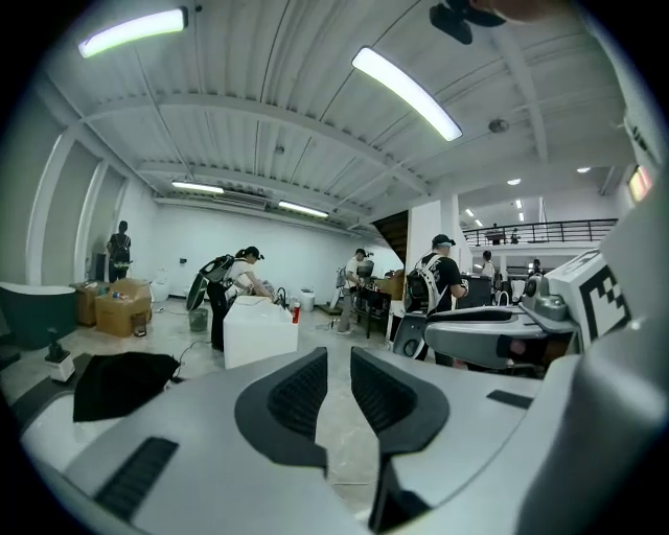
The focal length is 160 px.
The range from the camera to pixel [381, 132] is 5 ft.
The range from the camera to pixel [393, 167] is 6 ft.
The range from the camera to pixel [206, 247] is 11 ft.
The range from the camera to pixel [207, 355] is 5 ft.
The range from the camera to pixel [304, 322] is 11 ft.
